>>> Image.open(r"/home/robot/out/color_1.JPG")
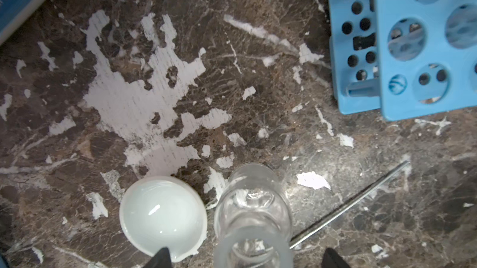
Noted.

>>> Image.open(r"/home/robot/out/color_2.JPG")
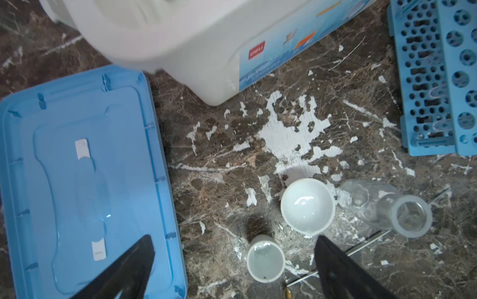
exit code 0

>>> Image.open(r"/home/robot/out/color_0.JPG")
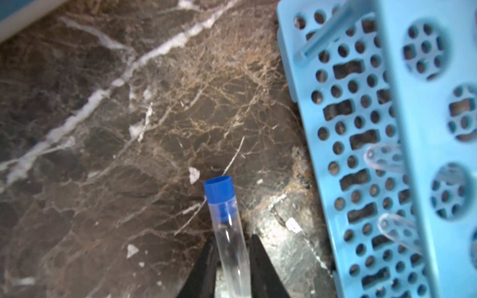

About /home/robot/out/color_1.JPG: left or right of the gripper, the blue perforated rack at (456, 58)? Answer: Confirmed: right.
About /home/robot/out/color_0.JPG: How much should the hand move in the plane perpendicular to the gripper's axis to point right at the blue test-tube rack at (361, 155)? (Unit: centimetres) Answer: That's 7.7 cm right and 4.1 cm up.
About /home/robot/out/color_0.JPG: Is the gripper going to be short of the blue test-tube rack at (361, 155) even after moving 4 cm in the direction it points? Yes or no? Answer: no
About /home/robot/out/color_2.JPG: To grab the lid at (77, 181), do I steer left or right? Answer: The lid at (77, 181)? left.
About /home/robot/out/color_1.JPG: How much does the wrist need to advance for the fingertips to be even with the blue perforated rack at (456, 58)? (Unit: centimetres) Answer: Approximately 3.1 cm.
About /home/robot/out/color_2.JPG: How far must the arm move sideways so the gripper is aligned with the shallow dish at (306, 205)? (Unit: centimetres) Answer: Roughly 9.7 cm right for the shallow dish at (306, 205).
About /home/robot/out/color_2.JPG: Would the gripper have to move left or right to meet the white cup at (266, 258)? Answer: Pretty sure it's right.
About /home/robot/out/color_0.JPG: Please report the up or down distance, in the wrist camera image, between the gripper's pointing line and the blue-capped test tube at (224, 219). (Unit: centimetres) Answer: Moving 1.6 cm up aligns it.
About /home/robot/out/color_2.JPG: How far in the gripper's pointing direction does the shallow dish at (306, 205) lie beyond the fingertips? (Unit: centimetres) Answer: 9.7 cm along the approach axis.
